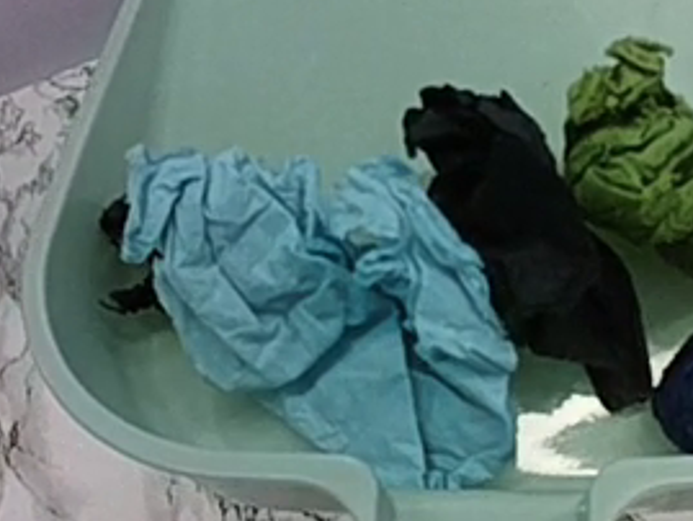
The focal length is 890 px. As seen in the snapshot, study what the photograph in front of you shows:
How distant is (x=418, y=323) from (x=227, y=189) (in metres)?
0.032

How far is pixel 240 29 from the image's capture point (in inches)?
6.84

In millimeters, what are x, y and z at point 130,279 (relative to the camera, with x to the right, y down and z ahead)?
(-37, 4, 148)

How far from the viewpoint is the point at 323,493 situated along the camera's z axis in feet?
0.328

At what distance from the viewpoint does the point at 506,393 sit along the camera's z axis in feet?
0.379

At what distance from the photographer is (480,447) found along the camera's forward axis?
11.8 centimetres

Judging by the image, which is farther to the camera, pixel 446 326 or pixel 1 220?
pixel 1 220

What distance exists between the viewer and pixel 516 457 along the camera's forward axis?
0.413ft

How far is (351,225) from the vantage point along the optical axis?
0.117m

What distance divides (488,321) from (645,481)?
1.29 inches

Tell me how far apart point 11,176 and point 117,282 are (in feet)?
1.408

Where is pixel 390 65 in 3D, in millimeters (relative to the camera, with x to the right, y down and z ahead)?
(8, -37, 167)

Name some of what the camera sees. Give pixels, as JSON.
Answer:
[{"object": "dustpan", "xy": [480, 94]}]

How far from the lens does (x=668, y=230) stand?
4.82 inches

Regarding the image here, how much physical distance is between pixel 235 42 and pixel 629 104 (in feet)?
0.264

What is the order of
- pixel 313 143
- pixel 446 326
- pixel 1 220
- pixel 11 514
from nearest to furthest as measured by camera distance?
pixel 446 326 < pixel 313 143 < pixel 11 514 < pixel 1 220

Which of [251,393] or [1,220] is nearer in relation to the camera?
[251,393]

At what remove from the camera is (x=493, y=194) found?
119mm
